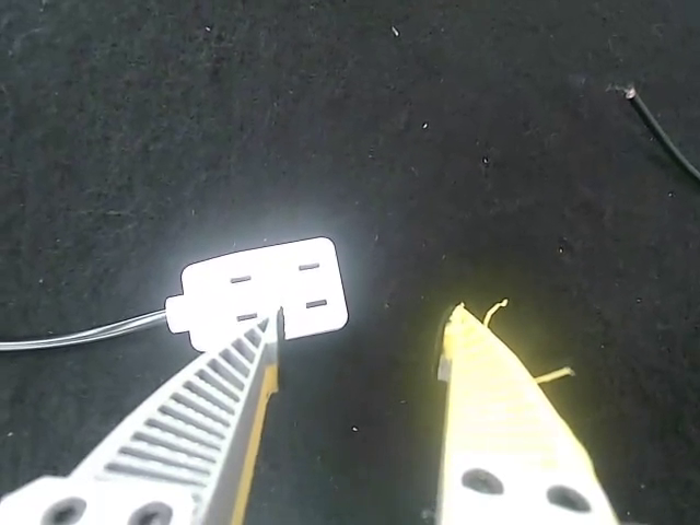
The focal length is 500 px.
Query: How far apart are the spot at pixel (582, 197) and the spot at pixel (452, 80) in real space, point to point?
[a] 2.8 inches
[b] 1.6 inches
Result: a
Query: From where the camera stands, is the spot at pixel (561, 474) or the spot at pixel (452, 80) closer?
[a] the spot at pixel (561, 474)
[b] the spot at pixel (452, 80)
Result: a
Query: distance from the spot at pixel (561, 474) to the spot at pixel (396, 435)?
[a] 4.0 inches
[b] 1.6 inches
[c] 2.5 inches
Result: a
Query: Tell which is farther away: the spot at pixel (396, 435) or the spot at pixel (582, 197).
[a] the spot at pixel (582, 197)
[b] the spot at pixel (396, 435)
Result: a
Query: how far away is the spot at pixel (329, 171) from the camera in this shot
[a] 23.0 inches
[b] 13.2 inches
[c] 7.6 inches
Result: c
